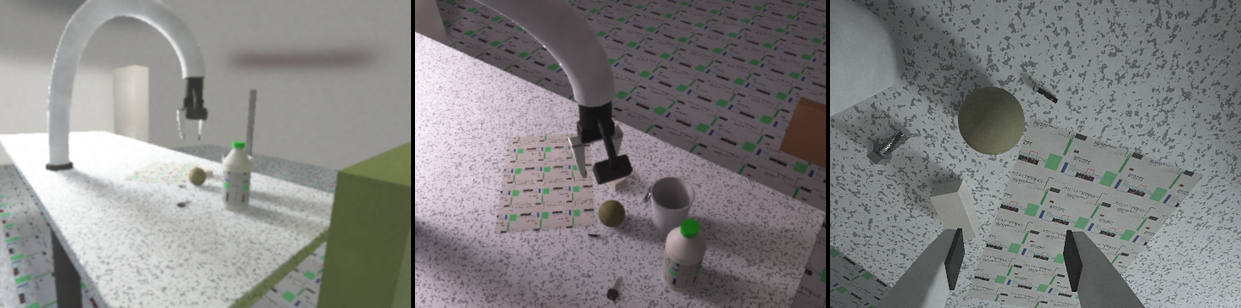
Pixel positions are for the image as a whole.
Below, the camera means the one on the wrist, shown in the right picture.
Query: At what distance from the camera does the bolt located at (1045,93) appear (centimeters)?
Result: 19.9 cm
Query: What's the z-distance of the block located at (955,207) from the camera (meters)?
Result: 0.213 m
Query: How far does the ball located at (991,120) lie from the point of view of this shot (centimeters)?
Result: 15.3 cm
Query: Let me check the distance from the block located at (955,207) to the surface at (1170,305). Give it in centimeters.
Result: 39.7 cm
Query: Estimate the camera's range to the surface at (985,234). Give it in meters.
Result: 0.263 m
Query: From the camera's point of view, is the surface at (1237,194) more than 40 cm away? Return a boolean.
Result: false
